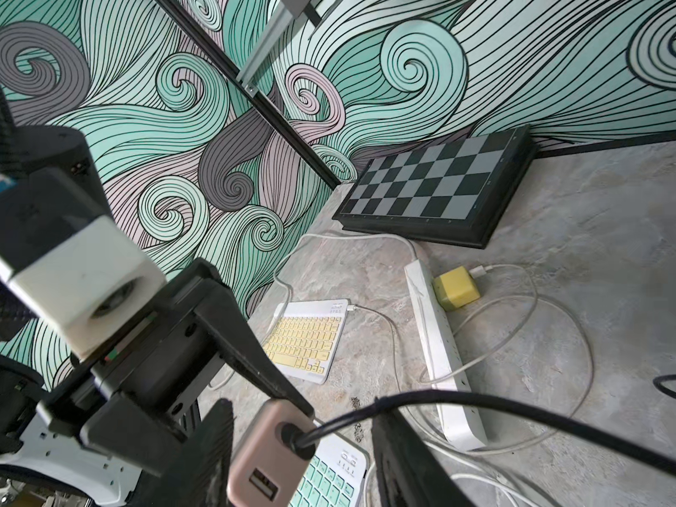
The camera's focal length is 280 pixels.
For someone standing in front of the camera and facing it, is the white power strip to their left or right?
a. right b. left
b. left
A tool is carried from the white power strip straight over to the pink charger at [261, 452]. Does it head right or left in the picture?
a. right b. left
b. left
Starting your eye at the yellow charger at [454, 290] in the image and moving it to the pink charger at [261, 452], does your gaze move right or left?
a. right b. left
b. left
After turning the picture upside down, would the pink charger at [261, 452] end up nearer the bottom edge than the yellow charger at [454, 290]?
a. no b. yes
a. no
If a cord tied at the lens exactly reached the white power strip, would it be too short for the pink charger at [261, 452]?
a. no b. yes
a. no
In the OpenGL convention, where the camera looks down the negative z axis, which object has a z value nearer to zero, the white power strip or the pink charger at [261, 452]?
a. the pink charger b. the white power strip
a. the pink charger
